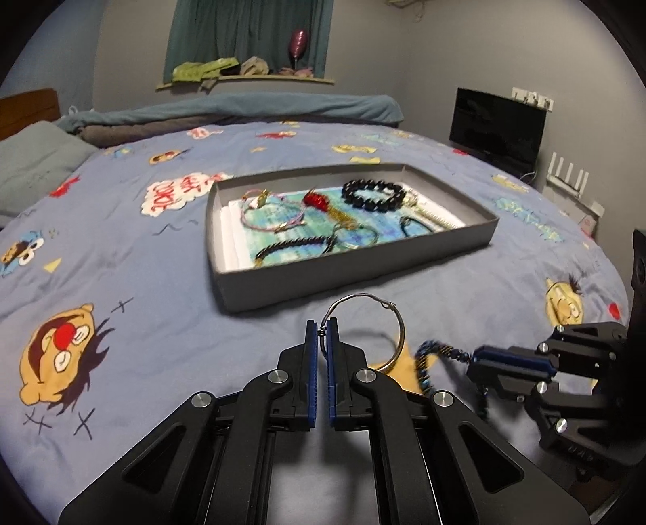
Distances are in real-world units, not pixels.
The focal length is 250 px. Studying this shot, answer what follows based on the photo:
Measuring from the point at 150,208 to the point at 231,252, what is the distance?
16.9 centimetres

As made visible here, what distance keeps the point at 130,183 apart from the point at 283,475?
499mm

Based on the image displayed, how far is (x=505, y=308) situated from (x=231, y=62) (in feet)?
7.63

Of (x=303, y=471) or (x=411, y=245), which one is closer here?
(x=303, y=471)

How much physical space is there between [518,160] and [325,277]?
1599mm

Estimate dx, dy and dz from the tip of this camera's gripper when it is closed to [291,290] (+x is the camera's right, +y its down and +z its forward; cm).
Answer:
(-2.1, -1.9, 3.5)

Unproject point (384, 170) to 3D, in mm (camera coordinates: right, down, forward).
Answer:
(94, -149, 354)

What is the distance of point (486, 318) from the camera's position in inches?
6.36

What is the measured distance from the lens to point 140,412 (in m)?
0.09

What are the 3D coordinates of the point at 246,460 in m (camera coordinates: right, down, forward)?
(-0.018, 0.047, 0.044)

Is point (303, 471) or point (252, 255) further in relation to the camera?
point (252, 255)

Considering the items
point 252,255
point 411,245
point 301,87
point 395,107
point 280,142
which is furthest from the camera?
point 301,87

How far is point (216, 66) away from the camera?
139.5 centimetres

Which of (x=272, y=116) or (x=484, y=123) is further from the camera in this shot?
(x=484, y=123)

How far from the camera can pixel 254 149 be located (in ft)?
1.73

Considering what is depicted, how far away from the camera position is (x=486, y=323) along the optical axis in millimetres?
157

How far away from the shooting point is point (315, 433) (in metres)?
0.10

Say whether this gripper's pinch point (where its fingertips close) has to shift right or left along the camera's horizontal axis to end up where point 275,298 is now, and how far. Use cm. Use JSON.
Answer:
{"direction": "left", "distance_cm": 3.1}

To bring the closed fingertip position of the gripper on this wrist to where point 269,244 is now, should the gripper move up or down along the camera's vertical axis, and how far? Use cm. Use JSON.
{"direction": "up", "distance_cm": 5.5}

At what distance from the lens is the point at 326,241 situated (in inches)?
9.12

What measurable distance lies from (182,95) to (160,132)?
123.2 cm

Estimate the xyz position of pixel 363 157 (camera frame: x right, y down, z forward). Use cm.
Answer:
(9.0, -24.1, 50.6)

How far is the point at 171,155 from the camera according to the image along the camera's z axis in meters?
0.50

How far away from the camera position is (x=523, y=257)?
0.756 feet

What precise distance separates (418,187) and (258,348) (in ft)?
1.06

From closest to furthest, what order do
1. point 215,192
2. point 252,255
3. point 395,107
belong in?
point 252,255 < point 215,192 < point 395,107

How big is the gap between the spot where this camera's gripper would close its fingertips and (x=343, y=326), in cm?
2.8
